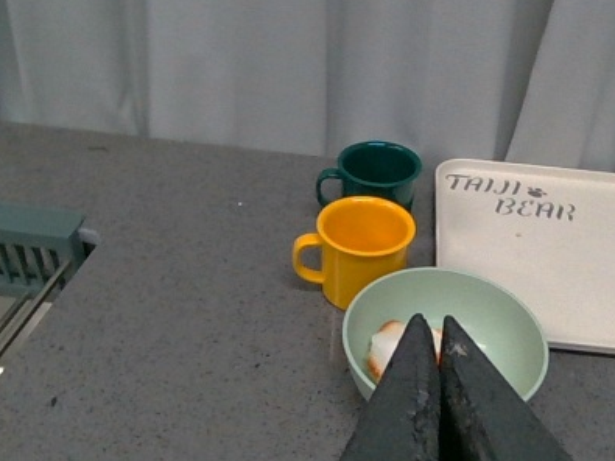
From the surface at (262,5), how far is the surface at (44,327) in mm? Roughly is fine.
about 364 millimeters
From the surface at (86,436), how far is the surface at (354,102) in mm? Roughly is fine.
about 428 millimeters
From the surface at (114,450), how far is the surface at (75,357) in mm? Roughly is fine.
about 94 millimeters
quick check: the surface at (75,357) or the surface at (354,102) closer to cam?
the surface at (75,357)
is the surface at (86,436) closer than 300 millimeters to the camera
nope
